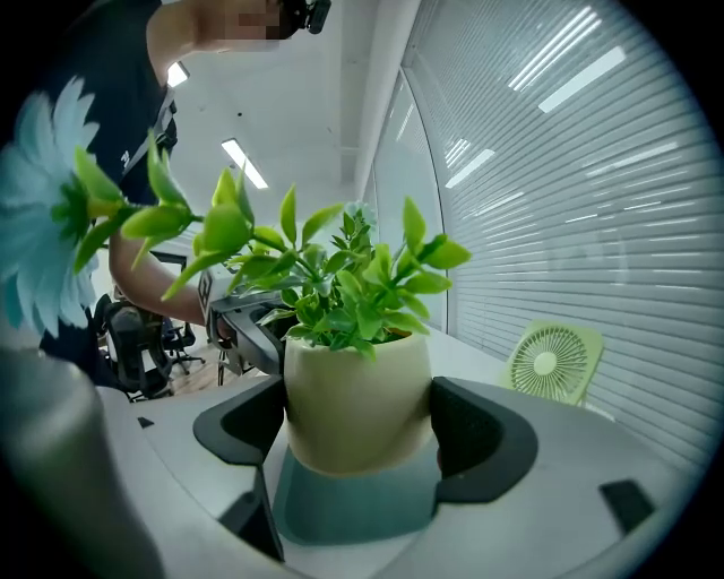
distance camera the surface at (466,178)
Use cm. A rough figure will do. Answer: 40 cm
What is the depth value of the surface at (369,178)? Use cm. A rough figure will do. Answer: 162 cm
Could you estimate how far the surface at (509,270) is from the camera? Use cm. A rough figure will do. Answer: 32 cm
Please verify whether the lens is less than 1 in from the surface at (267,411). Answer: no
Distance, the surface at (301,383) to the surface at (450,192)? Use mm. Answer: 632 mm
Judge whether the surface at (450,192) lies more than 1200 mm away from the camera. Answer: no
